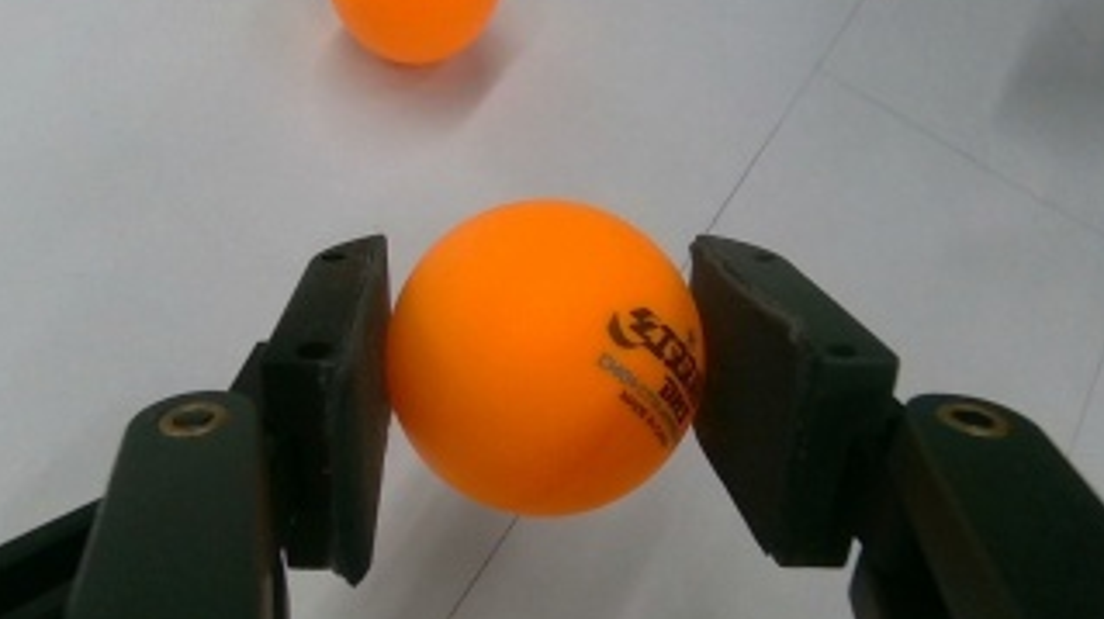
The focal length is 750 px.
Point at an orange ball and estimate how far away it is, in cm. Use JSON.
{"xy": [545, 357], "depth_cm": 7.4}
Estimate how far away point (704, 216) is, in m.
0.18
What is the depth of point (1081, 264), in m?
0.18
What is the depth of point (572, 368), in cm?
7.4
